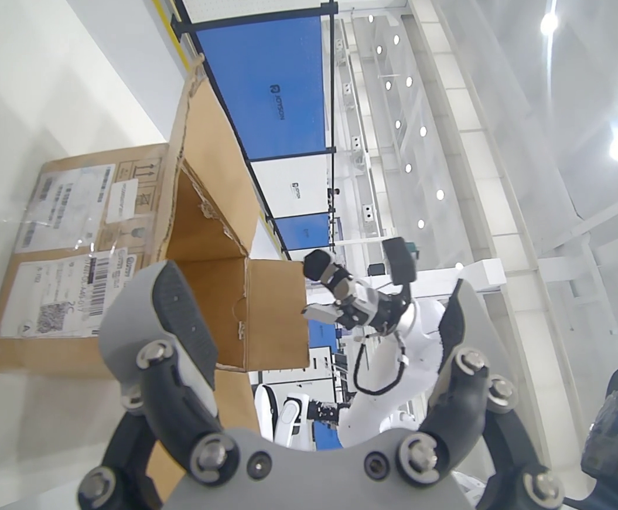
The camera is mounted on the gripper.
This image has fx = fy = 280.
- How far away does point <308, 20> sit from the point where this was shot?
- Around 202 centimeters
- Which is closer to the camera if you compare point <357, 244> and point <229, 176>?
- Point <229, 176>
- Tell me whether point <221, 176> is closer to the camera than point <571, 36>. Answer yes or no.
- Yes
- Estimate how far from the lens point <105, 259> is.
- Around 26 centimeters
